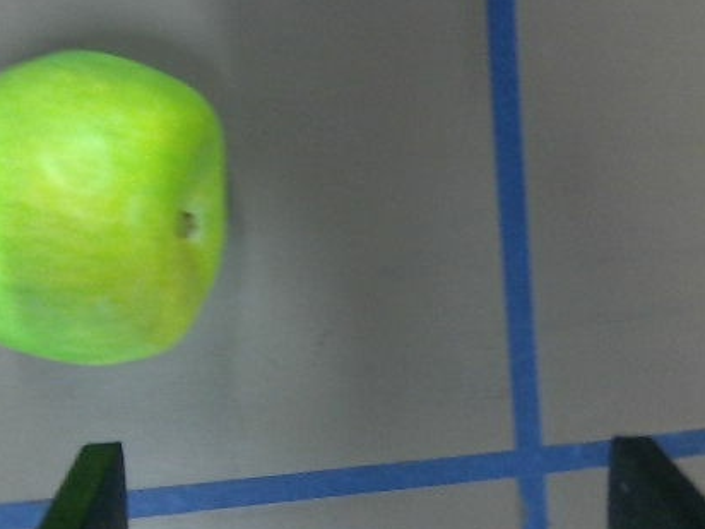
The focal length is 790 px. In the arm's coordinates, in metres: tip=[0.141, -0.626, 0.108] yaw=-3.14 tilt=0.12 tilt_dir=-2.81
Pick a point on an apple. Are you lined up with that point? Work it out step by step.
Apple: at (28, 225)
Spot straight below the gripper: (305, 322)
Gap right in the image ≈ -0.074 m
Gap up in the image ≈ 0.043 m
Image right, in the arm's axes = (cos(yaw), sin(yaw)) = (cos(-3.14), sin(-3.14)) = (-1.000, -0.002)
Image up, in the arm's axes = (-sin(yaw), cos(yaw)) = (0.002, -1.000)
Move = gap right × image right + gap up × image up = -0.074 × (-1.000, -0.002) + 0.043 × (0.002, -1.000) = (0.074, -0.043) m
Goal = tip + move = (0.141, -0.626) + (0.074, -0.043) = (0.215, -0.669) m
Distance to move = √(0.074² + (-0.043)²) = 0.086 m
Lined up (within 0.02 m)? 0.086 ≥ 0.02, so no
